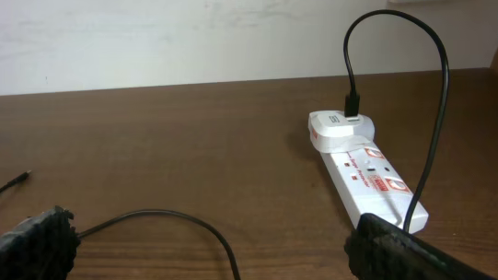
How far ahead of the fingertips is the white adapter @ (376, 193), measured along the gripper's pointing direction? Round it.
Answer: 6 inches
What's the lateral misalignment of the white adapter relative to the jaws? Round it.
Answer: right by 6 inches
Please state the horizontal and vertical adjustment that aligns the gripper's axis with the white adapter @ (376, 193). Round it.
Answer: right by 6 inches, then down by 5 inches
